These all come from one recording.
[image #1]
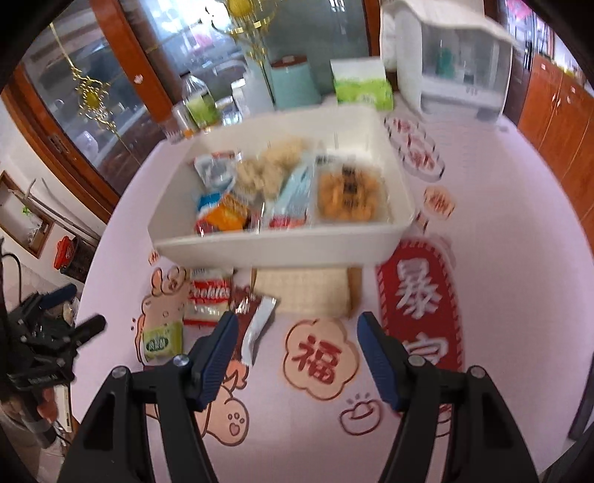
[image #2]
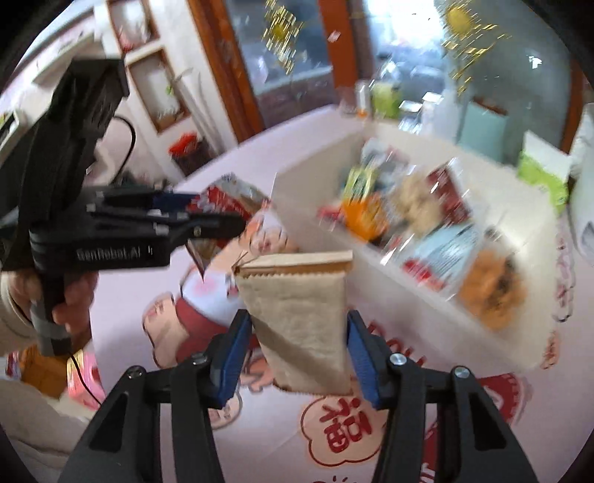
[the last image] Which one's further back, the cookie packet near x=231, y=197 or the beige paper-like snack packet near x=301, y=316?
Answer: the cookie packet
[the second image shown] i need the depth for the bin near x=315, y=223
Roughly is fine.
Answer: 191 mm
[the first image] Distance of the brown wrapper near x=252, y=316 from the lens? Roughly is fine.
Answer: 233 mm
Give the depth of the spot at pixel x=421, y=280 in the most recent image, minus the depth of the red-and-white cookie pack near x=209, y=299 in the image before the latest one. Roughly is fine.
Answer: -88 mm
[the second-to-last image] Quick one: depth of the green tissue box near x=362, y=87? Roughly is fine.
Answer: 383 mm
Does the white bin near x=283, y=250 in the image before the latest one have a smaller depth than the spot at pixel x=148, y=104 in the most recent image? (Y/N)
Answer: Y
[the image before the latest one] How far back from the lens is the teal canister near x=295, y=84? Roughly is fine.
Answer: 405 mm
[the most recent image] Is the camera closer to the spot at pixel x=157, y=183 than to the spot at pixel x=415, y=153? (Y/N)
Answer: N
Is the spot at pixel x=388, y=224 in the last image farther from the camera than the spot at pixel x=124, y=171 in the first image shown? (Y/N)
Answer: N
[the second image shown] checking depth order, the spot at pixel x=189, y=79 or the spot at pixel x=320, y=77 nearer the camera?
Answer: the spot at pixel x=189, y=79
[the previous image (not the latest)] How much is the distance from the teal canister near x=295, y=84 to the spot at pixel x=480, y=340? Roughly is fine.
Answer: 572 mm
